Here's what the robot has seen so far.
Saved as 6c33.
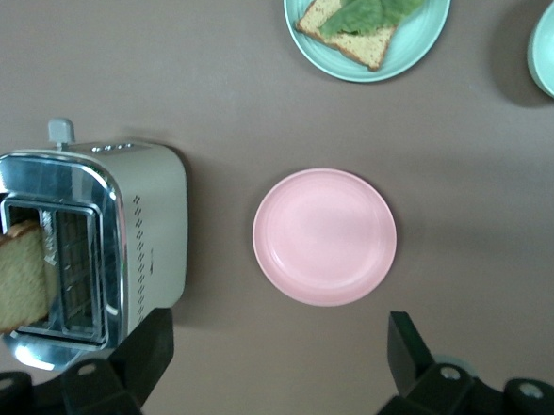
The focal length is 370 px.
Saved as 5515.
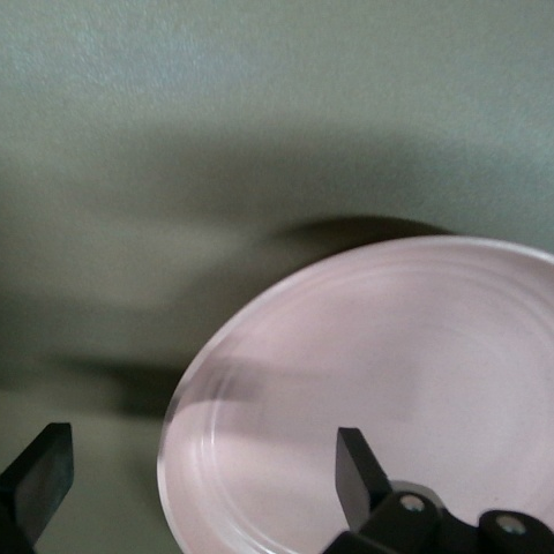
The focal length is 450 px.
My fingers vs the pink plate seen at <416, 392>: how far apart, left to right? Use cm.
8.7 centimetres right.

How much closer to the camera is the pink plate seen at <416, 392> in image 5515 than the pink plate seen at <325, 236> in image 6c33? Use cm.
33.7 centimetres.

